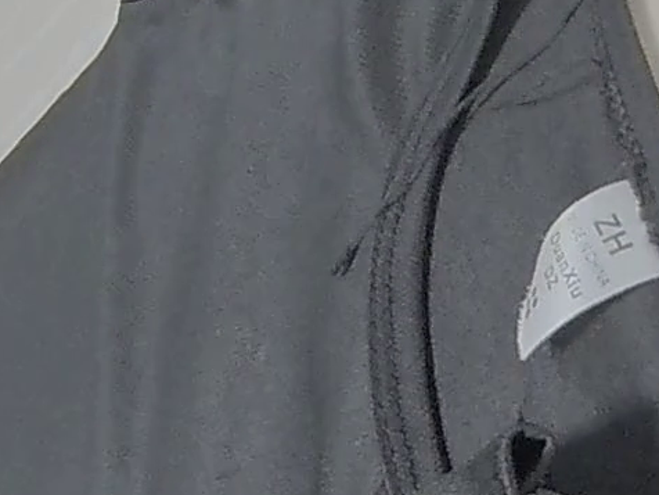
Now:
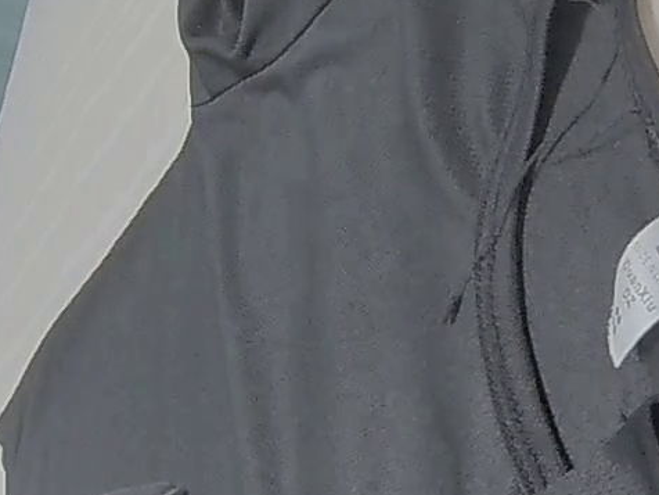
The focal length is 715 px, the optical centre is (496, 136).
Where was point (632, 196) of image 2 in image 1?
[575, 159]
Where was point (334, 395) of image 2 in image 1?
[203, 338]
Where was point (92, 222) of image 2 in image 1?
[7, 115]
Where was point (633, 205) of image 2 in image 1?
[575, 170]
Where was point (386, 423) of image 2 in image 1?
[253, 379]
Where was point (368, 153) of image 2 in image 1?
[289, 72]
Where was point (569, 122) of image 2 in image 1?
[517, 64]
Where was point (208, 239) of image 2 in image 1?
[110, 145]
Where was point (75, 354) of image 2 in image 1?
out of view
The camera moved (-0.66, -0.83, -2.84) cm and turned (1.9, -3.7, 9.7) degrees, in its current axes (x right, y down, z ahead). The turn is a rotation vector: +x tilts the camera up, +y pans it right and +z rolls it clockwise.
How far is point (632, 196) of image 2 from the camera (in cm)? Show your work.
In image 1: (575, 159)
Lens distortion: small
Without the rotation = (575, 159) rotated by (-1.9, 3.7, -9.7) degrees = (627, 165)
Disparity in y = 165 − 196 = -31 px
Pixels from centre = 165 − 136 = 29 px
Depth = (focal length × move down − pixels from centre × move ahead) / disparity = (715 × (-0.83) − 29 × (-2.84)) / (-31) = (-593.45 − (-82.36)) / (-31) = -511.09 / (-31) = 16.5 cm
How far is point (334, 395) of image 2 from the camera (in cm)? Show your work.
In image 1: (203, 338)
Lens distortion: too large to triangulate
Depth by eye ≈ 21.6 cm
